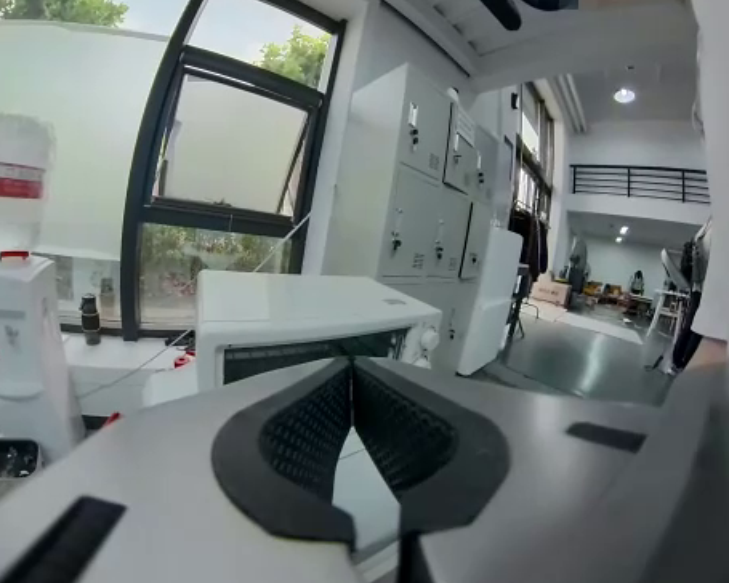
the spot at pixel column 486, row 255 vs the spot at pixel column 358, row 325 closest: spot at pixel column 358, row 325
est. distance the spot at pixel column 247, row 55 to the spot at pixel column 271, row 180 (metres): 0.81
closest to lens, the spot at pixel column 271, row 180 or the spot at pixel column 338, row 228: spot at pixel column 338, row 228
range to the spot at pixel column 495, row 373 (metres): 1.72
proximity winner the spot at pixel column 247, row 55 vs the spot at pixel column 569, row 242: spot at pixel column 247, row 55
